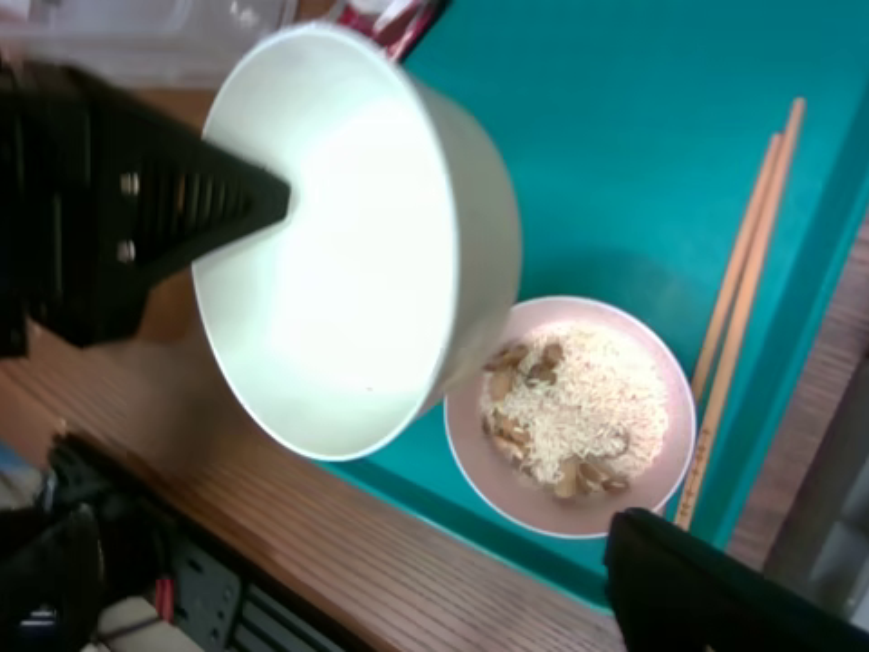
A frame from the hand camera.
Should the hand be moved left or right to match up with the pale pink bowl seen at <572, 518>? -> right
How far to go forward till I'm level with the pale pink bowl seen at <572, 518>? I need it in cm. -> about 16.1 centimetres
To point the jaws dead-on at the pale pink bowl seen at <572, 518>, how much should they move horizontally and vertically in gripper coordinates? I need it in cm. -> right: 11.2 centimetres; down: 14.5 centimetres
